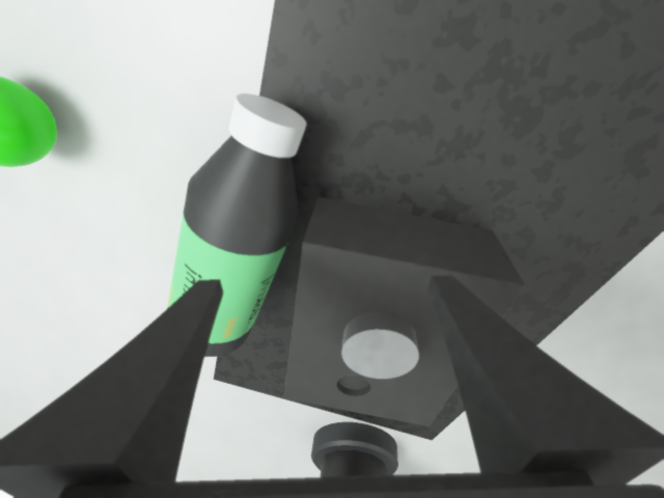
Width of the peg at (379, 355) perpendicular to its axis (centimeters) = 4
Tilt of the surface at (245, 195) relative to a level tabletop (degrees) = 27
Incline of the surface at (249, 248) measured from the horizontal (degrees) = 27
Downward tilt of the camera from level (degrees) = 55
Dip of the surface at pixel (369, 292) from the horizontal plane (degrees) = 0
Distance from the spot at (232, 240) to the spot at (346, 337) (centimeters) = 7
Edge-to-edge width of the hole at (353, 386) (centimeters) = 2
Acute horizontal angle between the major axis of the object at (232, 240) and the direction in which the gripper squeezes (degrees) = 67
